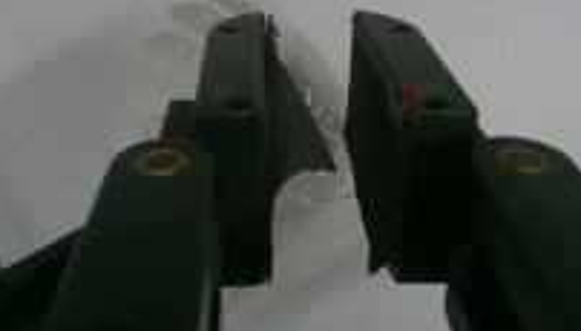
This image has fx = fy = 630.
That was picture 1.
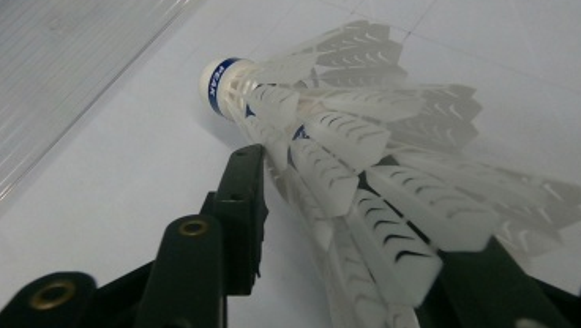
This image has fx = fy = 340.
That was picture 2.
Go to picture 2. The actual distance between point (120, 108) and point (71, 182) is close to 4.4 cm.
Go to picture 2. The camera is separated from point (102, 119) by 17.4 cm.
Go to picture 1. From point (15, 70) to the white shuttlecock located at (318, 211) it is 8.4 cm.
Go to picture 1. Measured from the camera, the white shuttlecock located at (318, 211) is 16.5 cm away.
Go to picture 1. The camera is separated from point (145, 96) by 15.8 cm.
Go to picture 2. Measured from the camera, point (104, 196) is 15.4 cm away.
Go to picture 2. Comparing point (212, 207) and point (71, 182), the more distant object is point (71, 182).
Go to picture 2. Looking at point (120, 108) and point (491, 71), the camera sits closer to point (491, 71).
